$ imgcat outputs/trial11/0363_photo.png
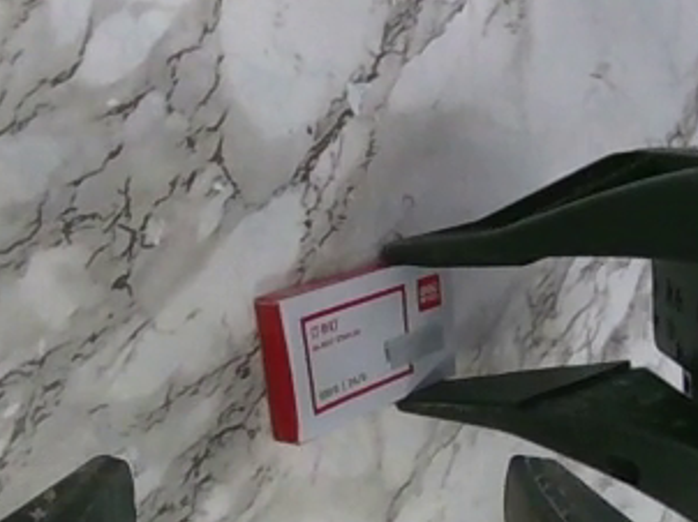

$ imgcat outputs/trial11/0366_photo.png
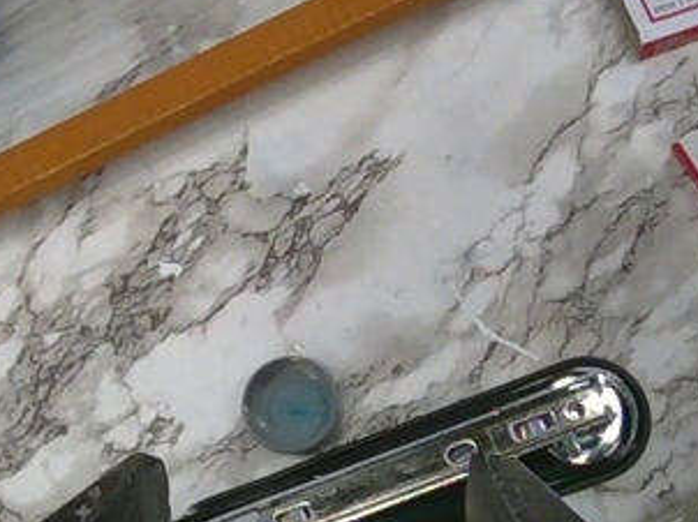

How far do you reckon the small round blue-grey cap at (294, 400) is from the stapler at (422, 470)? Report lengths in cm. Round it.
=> Approx. 5 centimeters
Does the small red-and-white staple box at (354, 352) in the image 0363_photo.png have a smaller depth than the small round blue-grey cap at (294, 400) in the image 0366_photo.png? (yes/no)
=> Yes
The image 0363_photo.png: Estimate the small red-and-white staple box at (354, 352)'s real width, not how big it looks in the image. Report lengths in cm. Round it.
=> Approx. 4 centimeters
